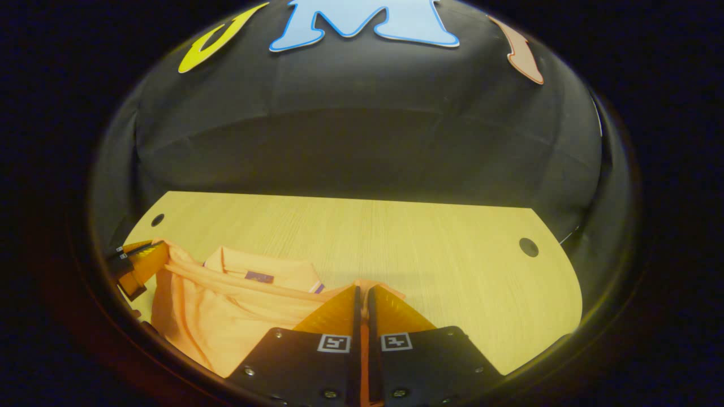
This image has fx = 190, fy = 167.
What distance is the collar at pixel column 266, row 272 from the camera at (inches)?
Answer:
The picture puts the collar at pixel column 266, row 272 at a depth of 7.4 inches.
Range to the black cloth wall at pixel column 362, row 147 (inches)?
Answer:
Measured from the camera, the black cloth wall at pixel column 362, row 147 is 11.2 inches away.
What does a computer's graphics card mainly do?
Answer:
It processes and renders the images that are sent to the display.
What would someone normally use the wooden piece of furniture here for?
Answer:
A table is normally used as a flat surface for working or putting things on.
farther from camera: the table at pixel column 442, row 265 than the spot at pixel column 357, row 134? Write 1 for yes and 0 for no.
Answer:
0
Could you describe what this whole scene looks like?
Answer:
A wide, rounded view shows a pale wooden table with an orange garment on it, held by gripper fingers. Another gripper holds the garment at the left. Behind the table is a dark backdrop with large colourful letters near the top.
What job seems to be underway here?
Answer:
Two grippers seem to be handling an orange garment, perhaps to fold it or spread it out.
